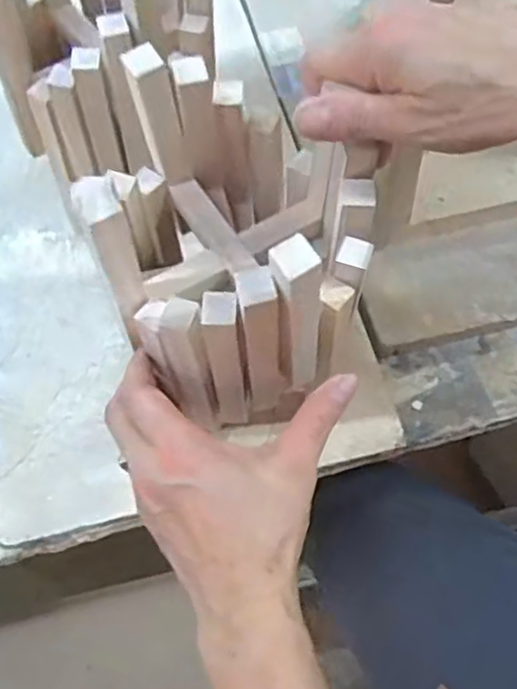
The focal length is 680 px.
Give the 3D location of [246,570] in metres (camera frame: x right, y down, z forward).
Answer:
(-0.006, 0.116, 0.347)

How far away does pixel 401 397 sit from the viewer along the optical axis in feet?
1.735

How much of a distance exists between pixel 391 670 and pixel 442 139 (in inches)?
13.68

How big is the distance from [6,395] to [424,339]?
33.0 cm

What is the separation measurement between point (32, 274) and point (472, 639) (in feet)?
1.460

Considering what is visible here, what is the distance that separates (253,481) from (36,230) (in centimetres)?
35.3

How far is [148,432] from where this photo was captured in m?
0.371

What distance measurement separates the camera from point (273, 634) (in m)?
0.332

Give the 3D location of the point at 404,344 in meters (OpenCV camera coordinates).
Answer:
(0.117, 0.000, 0.545)

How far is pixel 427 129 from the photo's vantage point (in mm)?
338

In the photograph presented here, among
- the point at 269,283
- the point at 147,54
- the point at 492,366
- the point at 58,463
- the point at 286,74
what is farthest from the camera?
the point at 286,74

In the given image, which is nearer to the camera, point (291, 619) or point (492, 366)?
point (291, 619)

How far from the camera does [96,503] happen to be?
0.480 m

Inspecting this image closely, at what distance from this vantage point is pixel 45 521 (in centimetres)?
47.6

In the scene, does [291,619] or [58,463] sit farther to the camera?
[58,463]

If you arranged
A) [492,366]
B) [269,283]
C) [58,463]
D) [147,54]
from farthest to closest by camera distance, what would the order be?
[492,366], [58,463], [147,54], [269,283]

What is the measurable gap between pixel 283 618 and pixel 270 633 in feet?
0.034

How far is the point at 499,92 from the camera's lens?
325 mm

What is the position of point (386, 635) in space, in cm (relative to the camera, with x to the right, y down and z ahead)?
(9.0, 20.6, 47.4)

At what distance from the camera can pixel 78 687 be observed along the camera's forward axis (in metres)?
0.621

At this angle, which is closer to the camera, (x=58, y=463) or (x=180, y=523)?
(x=180, y=523)

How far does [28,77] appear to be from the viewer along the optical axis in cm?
49.7

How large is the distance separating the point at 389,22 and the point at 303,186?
126mm
